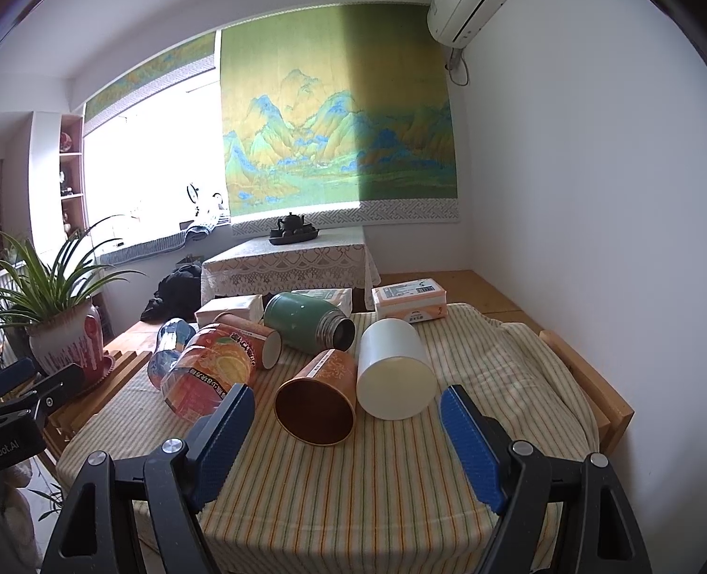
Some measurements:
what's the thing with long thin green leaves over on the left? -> a potted plant
Report the point-to-point distance between the green flask at (310, 325) and the white cup at (394, 376). I need it in inches. Format: JSON -> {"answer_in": 5.8}
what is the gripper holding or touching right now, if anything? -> the gripper isn't holding or touching anything.
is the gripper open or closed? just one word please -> open
